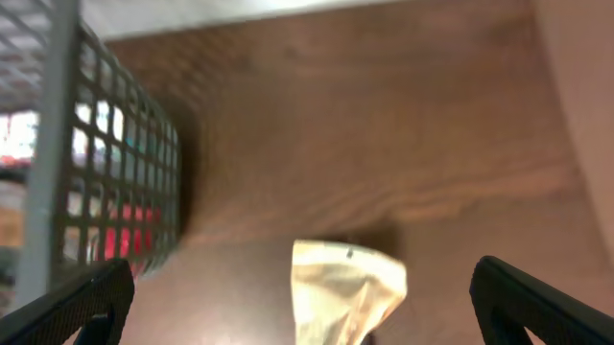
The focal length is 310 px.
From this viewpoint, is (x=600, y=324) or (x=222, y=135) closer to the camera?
(x=600, y=324)

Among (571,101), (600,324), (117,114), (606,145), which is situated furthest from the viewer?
(571,101)

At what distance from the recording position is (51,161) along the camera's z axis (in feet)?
0.65

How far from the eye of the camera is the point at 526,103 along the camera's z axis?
0.45 metres

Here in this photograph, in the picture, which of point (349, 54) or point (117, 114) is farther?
point (349, 54)

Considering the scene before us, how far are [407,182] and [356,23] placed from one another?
0.867 ft

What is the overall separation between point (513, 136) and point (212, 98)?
0.45 metres

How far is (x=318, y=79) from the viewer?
18.89 inches

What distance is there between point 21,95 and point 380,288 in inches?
21.28

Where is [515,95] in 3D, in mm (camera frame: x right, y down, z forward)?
(311, -112, 454)

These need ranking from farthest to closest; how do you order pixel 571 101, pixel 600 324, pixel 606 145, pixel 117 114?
pixel 571 101, pixel 606 145, pixel 117 114, pixel 600 324

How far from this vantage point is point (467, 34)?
47.6 cm

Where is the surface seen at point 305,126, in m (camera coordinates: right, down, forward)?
(0.002, -0.066, 0.467)

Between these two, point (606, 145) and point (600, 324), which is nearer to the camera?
point (600, 324)

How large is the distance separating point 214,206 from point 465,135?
378 mm

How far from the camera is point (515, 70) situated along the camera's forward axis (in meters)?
0.46

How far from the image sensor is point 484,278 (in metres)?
0.09

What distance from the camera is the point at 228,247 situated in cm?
44.0

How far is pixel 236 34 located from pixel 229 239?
0.33m

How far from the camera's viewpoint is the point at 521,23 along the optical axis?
47.4 cm

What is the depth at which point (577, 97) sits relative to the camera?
0.43 metres

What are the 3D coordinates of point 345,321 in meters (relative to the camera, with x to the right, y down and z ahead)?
(0.049, 0.178, 0.368)

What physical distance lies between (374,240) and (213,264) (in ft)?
0.75
